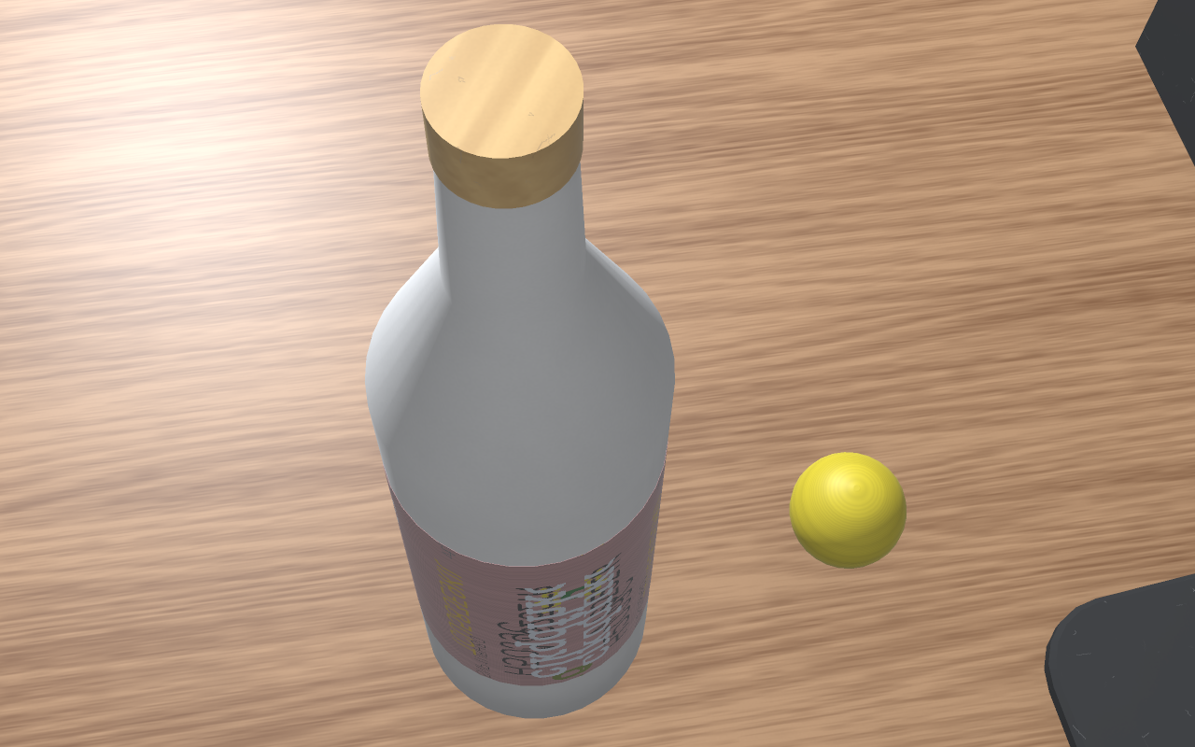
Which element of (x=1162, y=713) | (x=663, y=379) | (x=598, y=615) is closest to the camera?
(x=663, y=379)

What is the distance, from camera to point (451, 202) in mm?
320

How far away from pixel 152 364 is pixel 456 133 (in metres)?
0.346

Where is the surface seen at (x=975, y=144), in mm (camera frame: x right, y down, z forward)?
(151, -91, 662)

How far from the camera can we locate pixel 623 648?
0.532 meters

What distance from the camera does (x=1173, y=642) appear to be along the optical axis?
561mm

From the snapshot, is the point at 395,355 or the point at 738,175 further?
the point at 738,175

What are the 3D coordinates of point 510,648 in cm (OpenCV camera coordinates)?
(-2.6, 8.1, 48.7)

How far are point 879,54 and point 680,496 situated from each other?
0.701ft

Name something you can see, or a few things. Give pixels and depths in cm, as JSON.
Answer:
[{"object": "ball", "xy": [848, 510], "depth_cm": 55.0}]

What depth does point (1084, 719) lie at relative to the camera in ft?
1.800

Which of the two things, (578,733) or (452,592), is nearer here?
(452,592)

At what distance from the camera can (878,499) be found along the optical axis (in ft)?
1.812

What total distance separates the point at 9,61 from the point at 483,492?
38.9cm

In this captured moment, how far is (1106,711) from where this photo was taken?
550 millimetres

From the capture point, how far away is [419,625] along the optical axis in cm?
57.1

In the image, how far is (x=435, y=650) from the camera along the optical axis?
55.1 cm

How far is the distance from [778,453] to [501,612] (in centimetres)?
17.5
